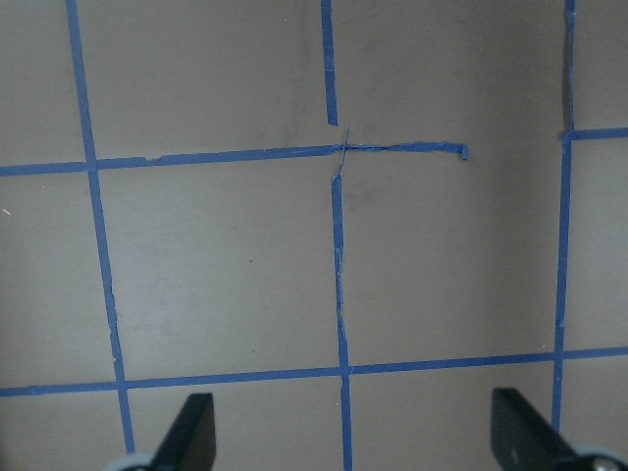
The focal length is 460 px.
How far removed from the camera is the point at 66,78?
0.448 meters

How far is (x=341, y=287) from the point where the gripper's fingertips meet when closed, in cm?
33.1

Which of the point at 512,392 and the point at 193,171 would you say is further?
the point at 193,171

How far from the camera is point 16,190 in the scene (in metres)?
0.465

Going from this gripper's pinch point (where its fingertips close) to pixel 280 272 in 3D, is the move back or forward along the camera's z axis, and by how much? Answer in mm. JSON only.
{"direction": "forward", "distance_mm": 326}

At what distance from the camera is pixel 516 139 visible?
1.534ft

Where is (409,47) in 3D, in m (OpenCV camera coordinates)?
(0.093, -0.187, 0.450)

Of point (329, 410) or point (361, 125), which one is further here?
point (329, 410)

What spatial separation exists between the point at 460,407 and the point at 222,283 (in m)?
0.304

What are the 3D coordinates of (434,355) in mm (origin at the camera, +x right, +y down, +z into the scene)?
(132, 132, 507)

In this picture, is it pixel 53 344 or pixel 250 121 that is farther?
pixel 53 344

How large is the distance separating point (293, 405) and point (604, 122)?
448 mm

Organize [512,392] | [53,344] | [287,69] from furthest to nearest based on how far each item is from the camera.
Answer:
[53,344]
[287,69]
[512,392]

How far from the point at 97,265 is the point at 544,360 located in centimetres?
50.0

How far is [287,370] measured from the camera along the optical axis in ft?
1.659

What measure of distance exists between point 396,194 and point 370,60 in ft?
0.448

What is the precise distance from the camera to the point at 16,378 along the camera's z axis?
0.500m

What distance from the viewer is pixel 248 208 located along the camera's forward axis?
47.4 cm

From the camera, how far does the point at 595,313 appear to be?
0.502 meters

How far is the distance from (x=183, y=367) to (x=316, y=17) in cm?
39.1

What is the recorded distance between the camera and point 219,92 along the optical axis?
0.453m

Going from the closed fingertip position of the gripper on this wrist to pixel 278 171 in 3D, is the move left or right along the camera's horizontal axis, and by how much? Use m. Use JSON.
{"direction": "left", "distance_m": 0.050}

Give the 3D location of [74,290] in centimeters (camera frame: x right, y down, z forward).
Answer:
(-25.7, 5.7, 48.4)

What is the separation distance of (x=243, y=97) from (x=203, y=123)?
4.8cm

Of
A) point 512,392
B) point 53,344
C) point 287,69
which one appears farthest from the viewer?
point 53,344

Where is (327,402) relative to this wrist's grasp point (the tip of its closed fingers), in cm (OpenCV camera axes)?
(0.1, 12.9, 35.3)

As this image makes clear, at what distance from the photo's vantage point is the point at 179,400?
50.9 centimetres
